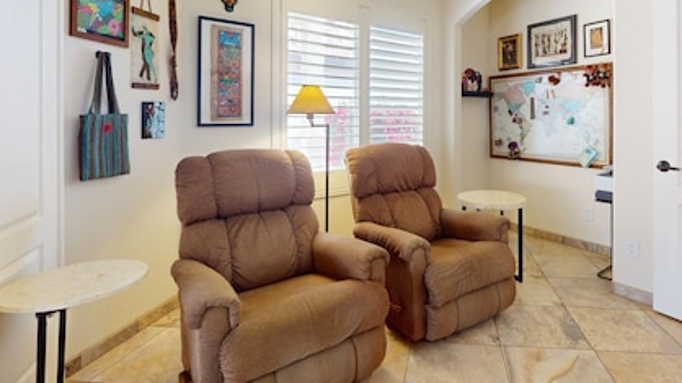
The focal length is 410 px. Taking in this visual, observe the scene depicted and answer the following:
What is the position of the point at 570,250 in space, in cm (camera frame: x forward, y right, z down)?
(363, 222, 57)

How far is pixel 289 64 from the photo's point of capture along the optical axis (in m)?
3.26

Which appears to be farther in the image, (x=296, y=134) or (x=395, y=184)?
(x=296, y=134)

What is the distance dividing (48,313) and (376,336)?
1195 mm

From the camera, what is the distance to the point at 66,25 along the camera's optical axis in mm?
2079

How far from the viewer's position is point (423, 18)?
388 centimetres

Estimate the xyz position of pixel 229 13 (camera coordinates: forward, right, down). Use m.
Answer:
(2.99, -0.76, -1.27)

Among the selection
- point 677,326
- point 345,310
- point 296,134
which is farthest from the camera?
point 296,134

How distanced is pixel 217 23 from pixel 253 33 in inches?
9.9

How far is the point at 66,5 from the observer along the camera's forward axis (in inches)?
81.8

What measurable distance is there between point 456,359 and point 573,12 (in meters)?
3.30

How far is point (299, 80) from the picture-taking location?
131 inches

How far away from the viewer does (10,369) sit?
5.84ft

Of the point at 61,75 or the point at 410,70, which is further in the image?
the point at 410,70

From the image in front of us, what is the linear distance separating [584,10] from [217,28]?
314 cm

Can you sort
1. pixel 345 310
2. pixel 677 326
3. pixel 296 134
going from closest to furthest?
1. pixel 345 310
2. pixel 677 326
3. pixel 296 134

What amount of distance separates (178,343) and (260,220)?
0.88 metres

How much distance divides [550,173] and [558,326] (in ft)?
6.64

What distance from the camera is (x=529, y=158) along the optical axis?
4.04 meters

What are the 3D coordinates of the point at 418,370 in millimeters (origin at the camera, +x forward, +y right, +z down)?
(2042, 404, 884)

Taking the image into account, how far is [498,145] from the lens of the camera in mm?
4397

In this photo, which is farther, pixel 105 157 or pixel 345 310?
pixel 105 157

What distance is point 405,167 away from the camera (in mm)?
2755
